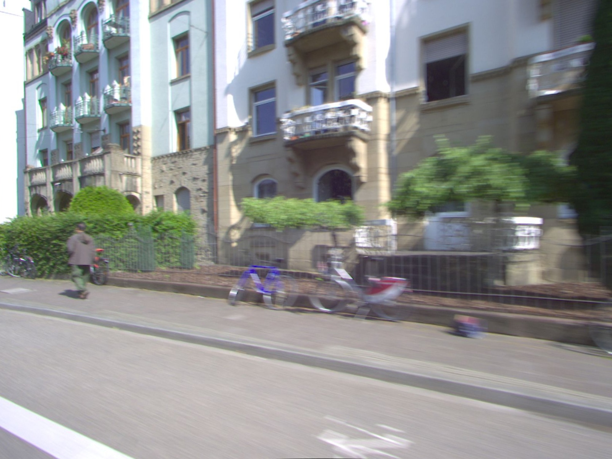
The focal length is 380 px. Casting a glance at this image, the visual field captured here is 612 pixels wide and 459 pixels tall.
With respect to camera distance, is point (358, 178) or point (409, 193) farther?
point (358, 178)

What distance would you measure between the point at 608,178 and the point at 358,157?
308 inches

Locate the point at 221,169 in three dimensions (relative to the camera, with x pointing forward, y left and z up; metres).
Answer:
(16.70, 3.70, 2.52)

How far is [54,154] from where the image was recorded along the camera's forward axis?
989 inches

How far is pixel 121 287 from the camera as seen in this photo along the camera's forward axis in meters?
10.5

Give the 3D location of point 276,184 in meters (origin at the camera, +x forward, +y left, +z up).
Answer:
(16.11, 1.24, 1.83)

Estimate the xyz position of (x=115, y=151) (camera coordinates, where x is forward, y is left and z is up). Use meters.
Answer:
(18.40, 9.09, 3.58)

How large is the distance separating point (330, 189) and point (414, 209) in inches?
316

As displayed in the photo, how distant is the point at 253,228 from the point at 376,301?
1064cm

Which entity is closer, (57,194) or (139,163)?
(139,163)

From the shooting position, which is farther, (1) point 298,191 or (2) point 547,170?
(1) point 298,191

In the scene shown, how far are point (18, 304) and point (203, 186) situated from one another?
32.8 ft

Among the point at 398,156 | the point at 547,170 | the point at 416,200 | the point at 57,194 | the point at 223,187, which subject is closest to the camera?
the point at 547,170

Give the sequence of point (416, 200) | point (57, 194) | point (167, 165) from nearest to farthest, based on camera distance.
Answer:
point (416, 200) < point (167, 165) < point (57, 194)

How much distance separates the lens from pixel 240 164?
16.4m

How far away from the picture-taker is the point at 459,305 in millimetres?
5998

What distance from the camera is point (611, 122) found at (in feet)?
15.7

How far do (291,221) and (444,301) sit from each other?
4015mm

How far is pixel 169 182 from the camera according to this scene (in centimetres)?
1910

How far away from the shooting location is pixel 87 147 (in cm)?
2296

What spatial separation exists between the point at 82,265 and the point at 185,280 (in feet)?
7.42

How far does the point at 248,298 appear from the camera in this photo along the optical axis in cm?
779

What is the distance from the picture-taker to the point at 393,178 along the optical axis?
485 inches
